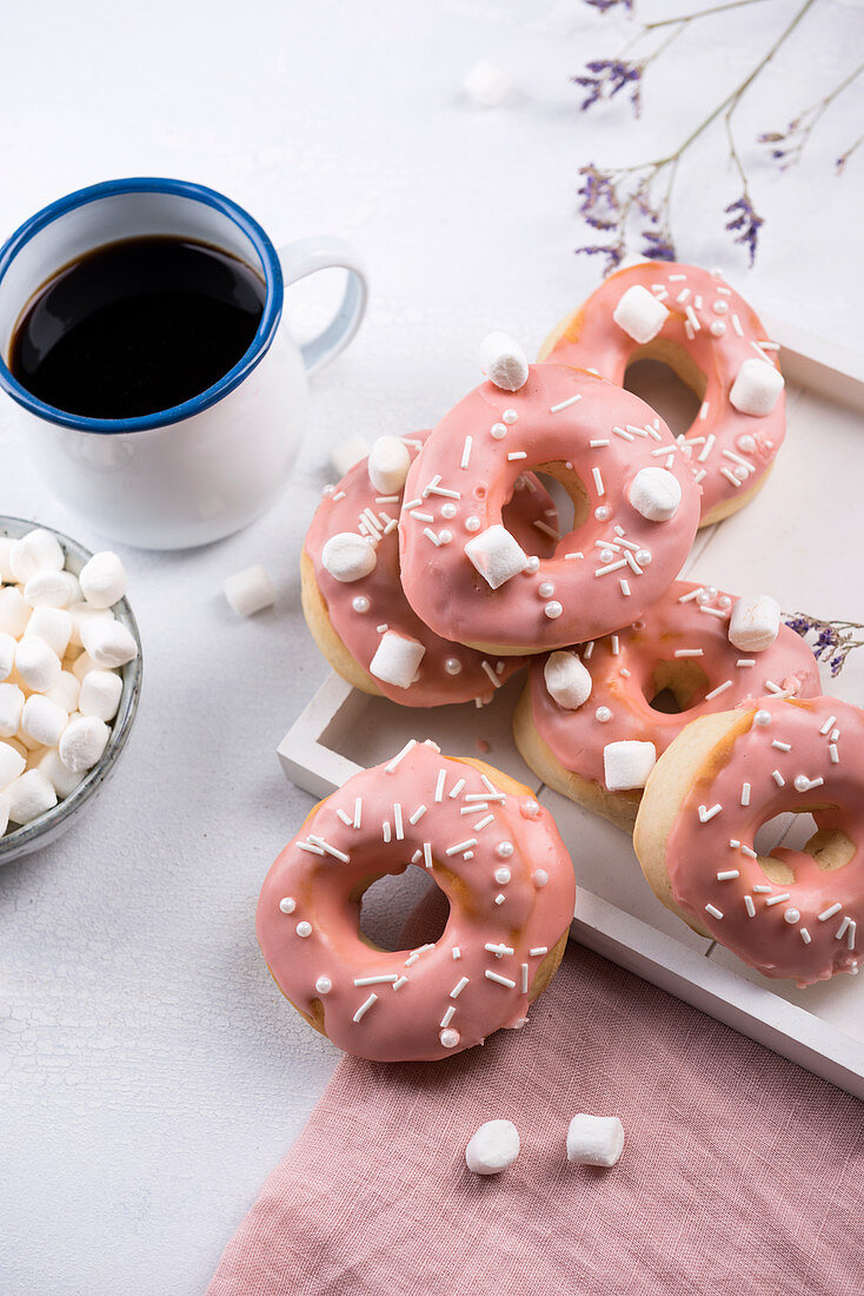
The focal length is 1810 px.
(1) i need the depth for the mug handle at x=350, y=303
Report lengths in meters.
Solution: 0.544m
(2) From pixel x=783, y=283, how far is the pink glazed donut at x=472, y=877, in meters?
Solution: 0.230m
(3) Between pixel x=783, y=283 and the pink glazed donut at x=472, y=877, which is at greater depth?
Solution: pixel x=783, y=283
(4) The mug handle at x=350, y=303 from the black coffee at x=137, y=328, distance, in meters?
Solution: 0.072m
